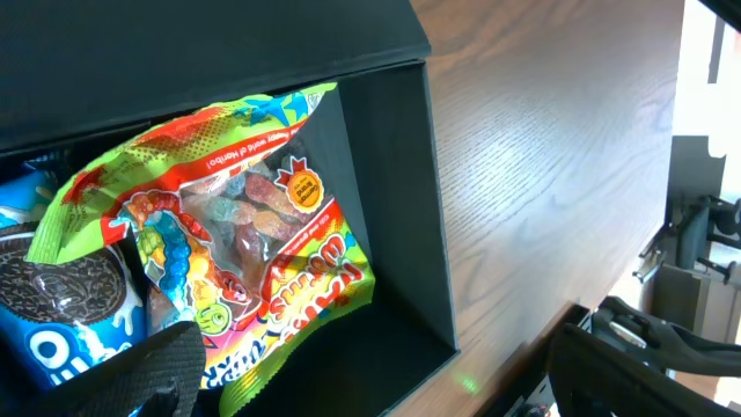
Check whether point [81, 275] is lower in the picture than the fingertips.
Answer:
no
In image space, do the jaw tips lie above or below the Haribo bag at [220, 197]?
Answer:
below
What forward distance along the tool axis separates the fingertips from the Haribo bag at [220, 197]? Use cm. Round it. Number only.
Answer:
9
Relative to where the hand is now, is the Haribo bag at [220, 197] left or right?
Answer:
left
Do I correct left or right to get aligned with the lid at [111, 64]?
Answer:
left
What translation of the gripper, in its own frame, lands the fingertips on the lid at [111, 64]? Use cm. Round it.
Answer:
left 7, up 6 and forward 4
